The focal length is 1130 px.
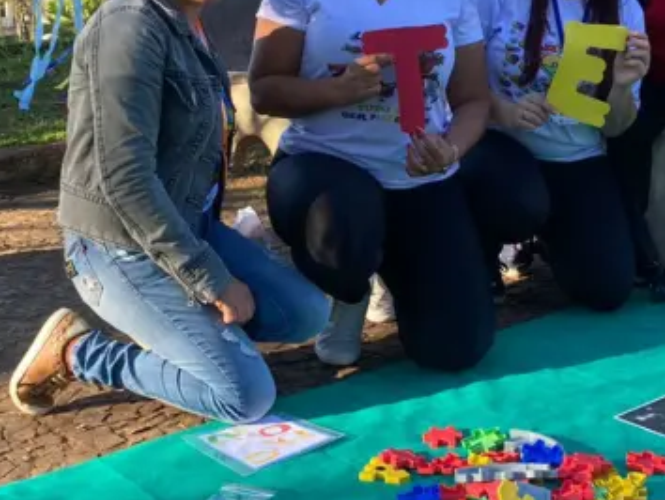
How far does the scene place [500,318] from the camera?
13.5 feet

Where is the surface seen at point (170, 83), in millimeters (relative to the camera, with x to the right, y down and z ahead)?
(-413, -430, 3012)

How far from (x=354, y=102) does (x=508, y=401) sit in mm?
1033

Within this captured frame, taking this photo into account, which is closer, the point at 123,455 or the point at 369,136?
the point at 123,455

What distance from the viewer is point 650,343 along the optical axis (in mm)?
3721

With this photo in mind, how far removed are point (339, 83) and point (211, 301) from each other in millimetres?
817

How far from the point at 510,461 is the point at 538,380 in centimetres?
61

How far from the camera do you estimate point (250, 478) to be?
2.90 meters

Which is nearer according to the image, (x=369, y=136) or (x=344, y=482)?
(x=344, y=482)

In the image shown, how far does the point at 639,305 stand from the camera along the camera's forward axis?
4094 mm

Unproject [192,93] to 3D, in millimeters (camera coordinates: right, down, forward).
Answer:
(-361, -412, 3052)

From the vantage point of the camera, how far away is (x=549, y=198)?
386cm

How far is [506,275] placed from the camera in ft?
14.8

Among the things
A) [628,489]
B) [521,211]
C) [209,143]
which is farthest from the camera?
[521,211]

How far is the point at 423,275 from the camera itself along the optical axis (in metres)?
3.54

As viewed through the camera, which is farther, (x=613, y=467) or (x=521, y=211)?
(x=521, y=211)

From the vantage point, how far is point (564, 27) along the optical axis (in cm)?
383

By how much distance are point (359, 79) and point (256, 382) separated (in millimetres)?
952

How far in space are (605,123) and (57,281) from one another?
2.24m

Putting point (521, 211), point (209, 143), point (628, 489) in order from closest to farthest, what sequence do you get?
point (628, 489)
point (209, 143)
point (521, 211)

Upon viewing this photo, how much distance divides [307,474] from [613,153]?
208cm

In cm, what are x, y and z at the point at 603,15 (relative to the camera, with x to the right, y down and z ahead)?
(93, -80, 380)

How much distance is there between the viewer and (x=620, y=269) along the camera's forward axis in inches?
155
